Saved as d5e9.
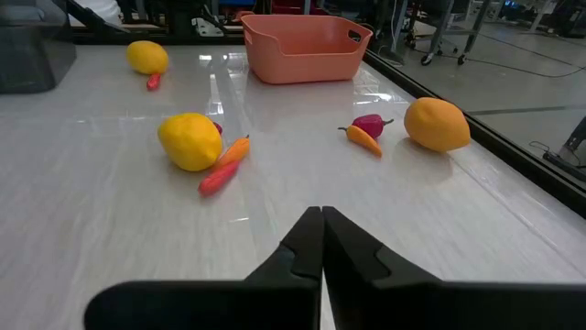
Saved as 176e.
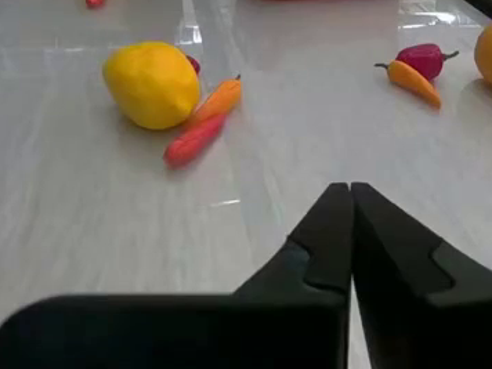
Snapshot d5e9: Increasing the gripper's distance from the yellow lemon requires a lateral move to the right.
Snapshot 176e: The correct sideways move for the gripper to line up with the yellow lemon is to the left.
